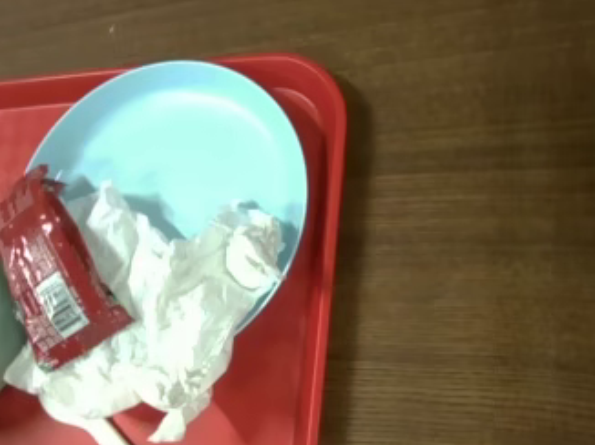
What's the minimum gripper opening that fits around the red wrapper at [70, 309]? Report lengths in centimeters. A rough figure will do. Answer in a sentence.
Measured across, the red wrapper at [70, 309] comes to 5 centimeters.

